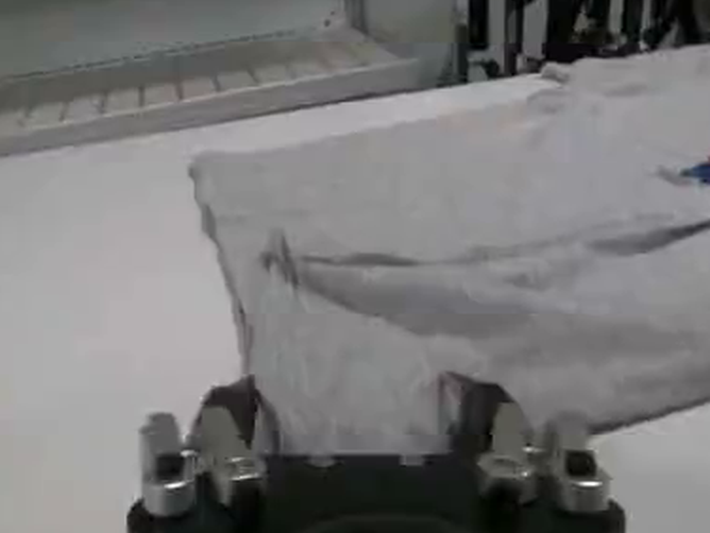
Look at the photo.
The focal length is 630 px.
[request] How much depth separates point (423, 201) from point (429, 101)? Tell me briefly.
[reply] Point (429, 101) sits deeper in the scene than point (423, 201), by 177 mm.
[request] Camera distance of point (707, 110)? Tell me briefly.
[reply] Measured from the camera, point (707, 110) is 477 mm away.
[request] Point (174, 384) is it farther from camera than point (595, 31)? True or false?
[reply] false
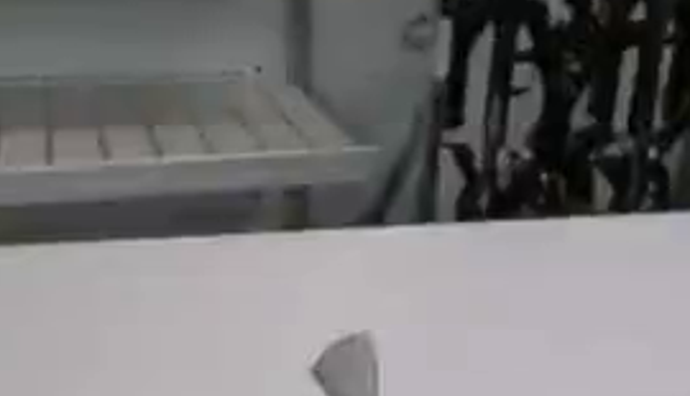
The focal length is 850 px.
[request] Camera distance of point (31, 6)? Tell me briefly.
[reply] Measured from the camera, point (31, 6) is 1171 mm away.
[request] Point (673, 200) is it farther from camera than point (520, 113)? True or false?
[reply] true
